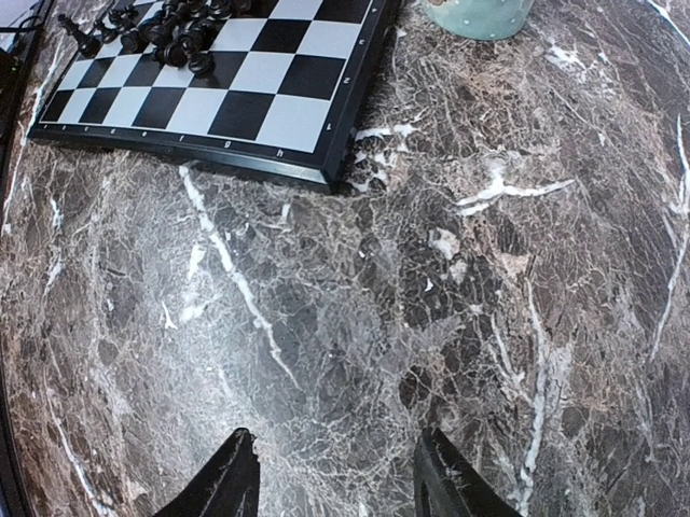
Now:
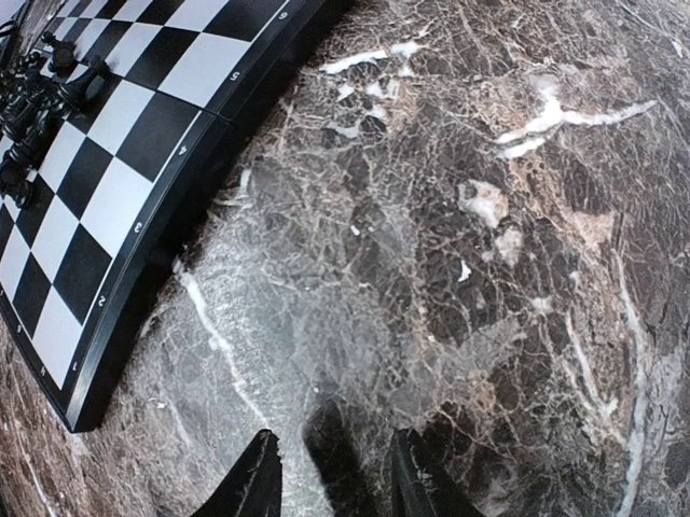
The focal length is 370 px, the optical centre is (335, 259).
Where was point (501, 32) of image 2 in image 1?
[472, 123]
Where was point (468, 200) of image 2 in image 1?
[434, 241]
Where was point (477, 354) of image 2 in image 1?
[434, 336]
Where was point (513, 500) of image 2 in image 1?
[456, 434]
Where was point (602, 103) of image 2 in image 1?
[533, 181]
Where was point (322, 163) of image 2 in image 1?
[342, 206]
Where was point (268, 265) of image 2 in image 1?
[301, 272]
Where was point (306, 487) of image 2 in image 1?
[319, 423]
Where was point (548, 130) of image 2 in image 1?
[492, 198]
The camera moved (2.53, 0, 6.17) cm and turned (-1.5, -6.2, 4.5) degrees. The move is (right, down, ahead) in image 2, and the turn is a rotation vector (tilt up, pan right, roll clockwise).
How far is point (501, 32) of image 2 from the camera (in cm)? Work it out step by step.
Match in image 1: (472, 123)
Lens distortion: too large to triangulate
Estimated depth ~ 11.2 cm
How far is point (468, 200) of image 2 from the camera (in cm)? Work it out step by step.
Match in image 1: (434, 241)
Lens distortion: too large to triangulate
Estimated depth ~ 10.6 cm
